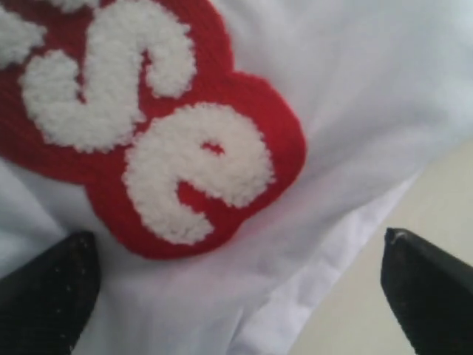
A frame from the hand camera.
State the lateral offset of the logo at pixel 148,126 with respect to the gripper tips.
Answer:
left by 1.1 inches
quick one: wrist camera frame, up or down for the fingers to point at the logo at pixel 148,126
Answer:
up
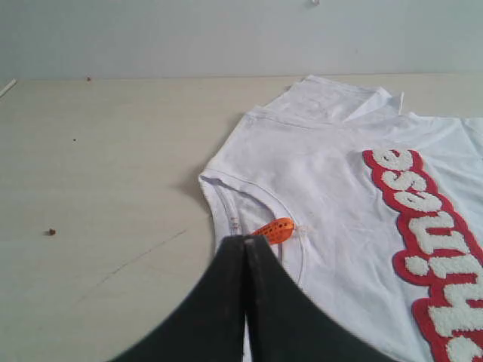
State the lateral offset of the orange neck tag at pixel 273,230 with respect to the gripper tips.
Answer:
right by 1.1 inches
